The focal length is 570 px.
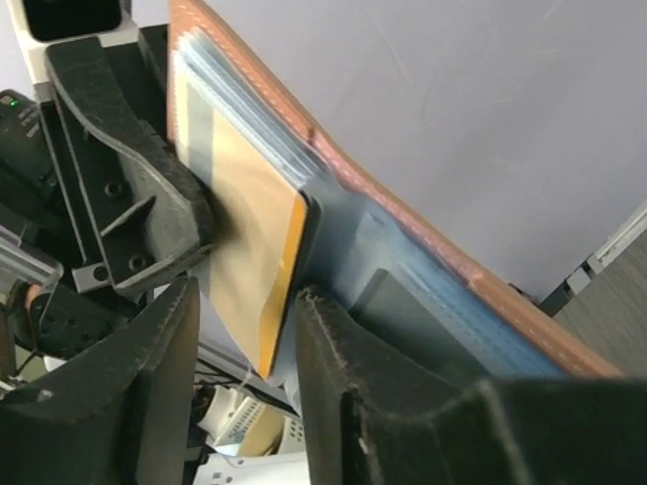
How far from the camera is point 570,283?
647 millimetres

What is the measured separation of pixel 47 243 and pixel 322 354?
25.6 cm

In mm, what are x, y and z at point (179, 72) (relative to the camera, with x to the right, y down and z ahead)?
(-37, -43, 140)

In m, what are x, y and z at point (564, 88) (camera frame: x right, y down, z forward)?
(0.240, -0.155, 0.597)

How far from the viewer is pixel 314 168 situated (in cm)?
11.7

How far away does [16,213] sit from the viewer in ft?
0.967

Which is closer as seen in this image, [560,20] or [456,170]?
[560,20]

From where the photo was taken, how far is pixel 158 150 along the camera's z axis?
0.555 feet

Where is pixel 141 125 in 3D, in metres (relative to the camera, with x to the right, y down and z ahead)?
(-0.061, -0.039, 0.184)

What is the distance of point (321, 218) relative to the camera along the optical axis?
12.2 centimetres

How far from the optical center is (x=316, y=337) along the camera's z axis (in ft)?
0.342

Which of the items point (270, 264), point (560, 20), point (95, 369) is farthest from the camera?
point (560, 20)

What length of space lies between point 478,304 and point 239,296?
7.6cm

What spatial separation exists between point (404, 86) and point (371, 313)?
0.509m

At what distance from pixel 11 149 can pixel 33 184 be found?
0.021m

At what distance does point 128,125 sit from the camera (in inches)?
7.24

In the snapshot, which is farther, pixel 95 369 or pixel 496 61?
pixel 496 61

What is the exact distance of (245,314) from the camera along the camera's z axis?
162 mm

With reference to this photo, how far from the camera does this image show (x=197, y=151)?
0.489 feet

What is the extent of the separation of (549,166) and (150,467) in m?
0.630

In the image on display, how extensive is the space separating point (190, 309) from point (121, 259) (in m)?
0.092

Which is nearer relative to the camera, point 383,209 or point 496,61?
point 383,209

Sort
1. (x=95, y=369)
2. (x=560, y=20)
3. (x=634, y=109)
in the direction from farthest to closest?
1. (x=634, y=109)
2. (x=560, y=20)
3. (x=95, y=369)
